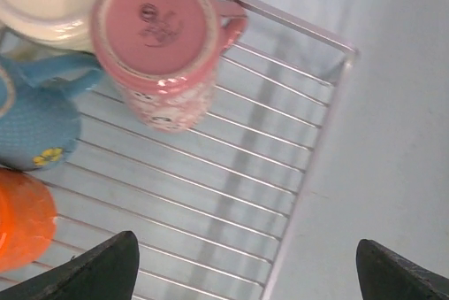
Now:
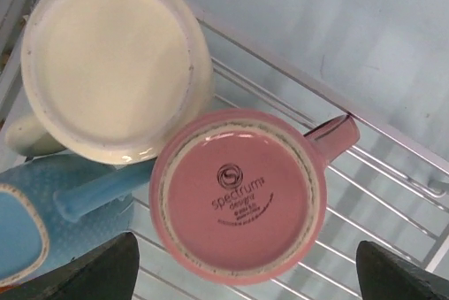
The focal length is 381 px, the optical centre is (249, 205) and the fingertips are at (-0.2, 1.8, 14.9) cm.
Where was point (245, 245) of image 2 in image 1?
[167, 59]
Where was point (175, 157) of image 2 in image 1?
out of view
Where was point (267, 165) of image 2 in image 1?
[175, 2]
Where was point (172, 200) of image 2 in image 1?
[108, 31]
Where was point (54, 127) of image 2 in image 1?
[5, 14]
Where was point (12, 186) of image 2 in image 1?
out of view
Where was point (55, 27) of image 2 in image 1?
out of view
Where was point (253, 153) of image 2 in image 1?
out of view
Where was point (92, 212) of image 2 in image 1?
[45, 82]
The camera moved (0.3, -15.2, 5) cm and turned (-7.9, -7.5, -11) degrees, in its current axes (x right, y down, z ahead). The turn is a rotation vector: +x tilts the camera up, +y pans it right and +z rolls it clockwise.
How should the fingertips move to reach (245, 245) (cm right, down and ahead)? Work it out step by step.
Same point in image 1: (167, 59)
Lens distortion: small
With the camera's turn undone = (167, 59) rotated by (7.9, 7.5, 11) degrees = (250, -11)
Parallax in y = -11 − 245 = -256 px
Pixels from centre = -11 − 205 = -216 px
Depth = (focal length × move down − pixels from centre × move ahead) ÷ parallax = (381 × (-15.2) − (-216) × 5) ÷ (-256) = (-5791.2 − (-1080)) ÷ (-256) = -4711.2 ÷ (-256) = 18.4 cm
Right of the camera = (x − centre x) × depth ÷ focal length = (245 − 249) × 18.4 ÷ 381 = -0.2 cm
Down from the camera = (y − centre y) × depth ÷ focal length = (245 − 205) × 18.4 ÷ 381 = 1.9 cm
Offset = (right, down, depth) − fingertips = (-0.2, 1.9, 18.4) − (-0.2, 1.8, 14.9) = (0.0, 0.1, 3.5) cm
Between the fingers? no
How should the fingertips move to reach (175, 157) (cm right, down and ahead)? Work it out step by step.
Same point in image 1: out of view, so can't triangulate
Depth by eye ≈ 17.6 cm
Right of the camera = (x − centre x) × depth ÷ focal length = (175 − 249) × 17.6 ÷ 381 = -3.4 cm
Down from the camera = (y − centre y) × depth ÷ focal length = (157 − 205) × 17.6 ÷ 381 = -2.2 cm
Offset = (right, down, depth) − fingertips = (-3.4, -2.2, 17.6) − (-0.2, 1.8, 14.9) = (-3.2, -4.0, 2.7) cm
Between the fingers? no
